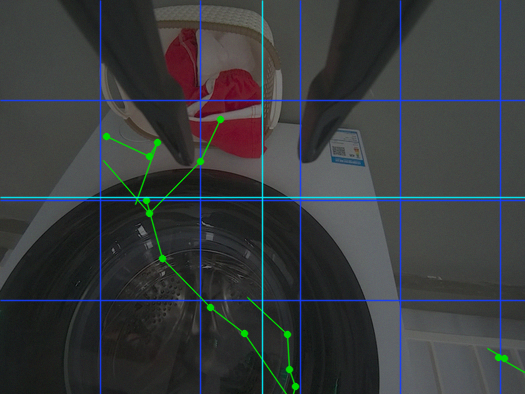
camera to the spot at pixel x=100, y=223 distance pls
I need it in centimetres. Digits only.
40.7

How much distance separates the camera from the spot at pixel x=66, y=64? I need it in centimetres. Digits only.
59.7

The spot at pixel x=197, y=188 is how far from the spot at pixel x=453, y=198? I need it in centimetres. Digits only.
65.2

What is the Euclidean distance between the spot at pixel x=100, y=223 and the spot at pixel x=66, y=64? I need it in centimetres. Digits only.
48.5

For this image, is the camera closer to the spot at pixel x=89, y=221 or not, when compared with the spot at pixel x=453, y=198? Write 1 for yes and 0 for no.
1

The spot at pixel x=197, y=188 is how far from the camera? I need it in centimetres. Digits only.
45.9

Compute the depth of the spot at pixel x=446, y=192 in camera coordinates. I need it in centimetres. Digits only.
69.8

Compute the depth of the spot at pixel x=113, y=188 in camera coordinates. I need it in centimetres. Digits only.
42.7

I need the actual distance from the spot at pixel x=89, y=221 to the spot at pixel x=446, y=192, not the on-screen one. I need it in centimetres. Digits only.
79.9

